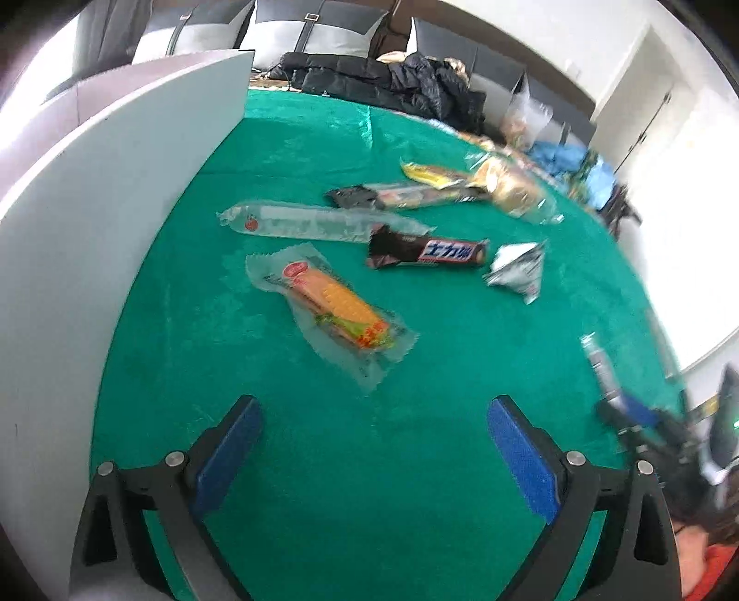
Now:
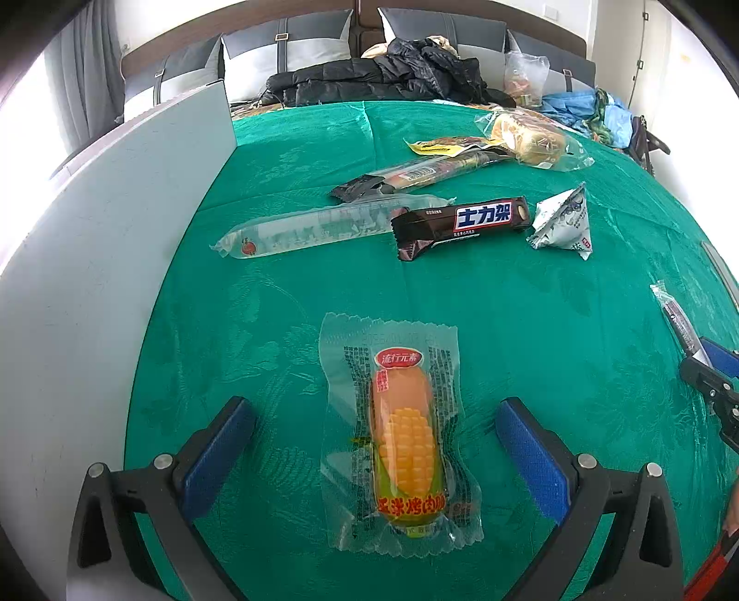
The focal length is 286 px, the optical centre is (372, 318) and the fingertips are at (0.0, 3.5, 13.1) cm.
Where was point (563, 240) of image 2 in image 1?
[513, 284]
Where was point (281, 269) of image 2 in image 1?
[275, 251]
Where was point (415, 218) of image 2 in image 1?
[392, 238]
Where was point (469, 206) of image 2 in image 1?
[440, 240]
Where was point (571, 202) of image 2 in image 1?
[529, 254]
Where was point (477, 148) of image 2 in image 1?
[462, 185]
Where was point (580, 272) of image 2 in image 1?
[522, 312]
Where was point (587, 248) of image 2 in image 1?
[532, 294]
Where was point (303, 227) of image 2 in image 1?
[302, 219]
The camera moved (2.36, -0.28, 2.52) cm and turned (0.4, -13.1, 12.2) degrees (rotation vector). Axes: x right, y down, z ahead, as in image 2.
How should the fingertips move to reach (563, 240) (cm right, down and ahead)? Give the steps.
Same point in image 1: (513, 284)
Lens distortion: too large to triangulate
Estimated depth ~ 16.1 cm
Right of the camera ~ 13.2 cm
Down from the camera ~ -5.4 cm
Offset = (right, down, depth) - fingertips = (13.2, -5.4, 16.1) - (0.0, 3.5, 13.1) = (13.2, -8.9, 3.0) cm
If I closed now, would that point be between the fingertips? no
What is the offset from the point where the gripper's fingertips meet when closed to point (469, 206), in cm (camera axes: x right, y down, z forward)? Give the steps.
Same point in image 1: (440, 240)
Lens distortion: too large to triangulate
Estimated depth ~ 15.6 cm
Right of the camera ~ 5.8 cm
Down from the camera ~ -6.8 cm
Offset = (right, down, depth) - fingertips = (5.8, -6.8, 15.6) - (0.0, 3.5, 13.1) = (5.8, -10.3, 2.5) cm
If I closed now, would that point be between the fingertips? no
